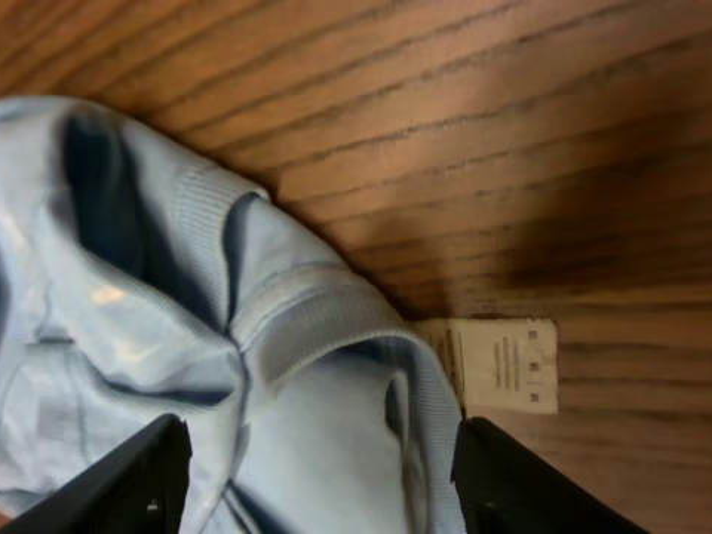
**Question:** For a robot that picked up the small white paper tag, which way would it carry it to reach the light blue garment near x=111, y=294, left or right in the frame?
(1) right (2) left
**Answer:** (2) left

**Question:** As seen in this image, should the gripper go up or down to move toward the light blue garment near x=111, y=294?
(1) up (2) down
**Answer:** (1) up

